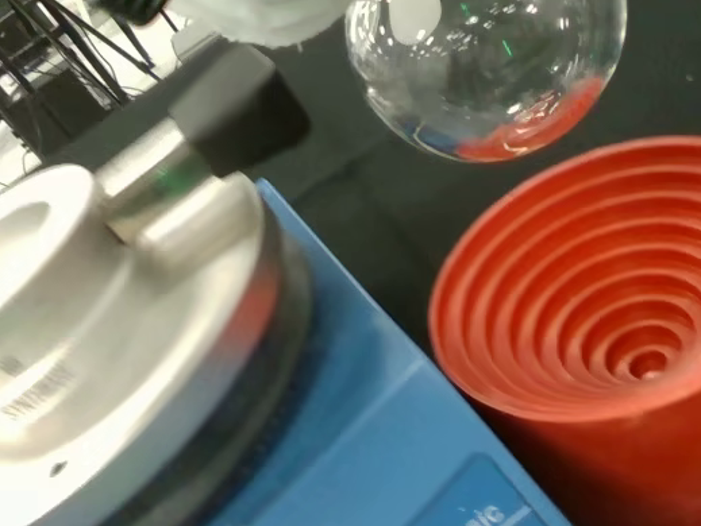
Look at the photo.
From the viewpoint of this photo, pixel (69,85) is 127.6 inches away.
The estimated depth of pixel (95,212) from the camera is 8.3 inches.
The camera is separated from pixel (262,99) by 8.2 inches.
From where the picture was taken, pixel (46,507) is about 6.9 inches away.
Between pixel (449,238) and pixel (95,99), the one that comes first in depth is pixel (449,238).
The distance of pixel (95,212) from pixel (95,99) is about 124.7 inches.
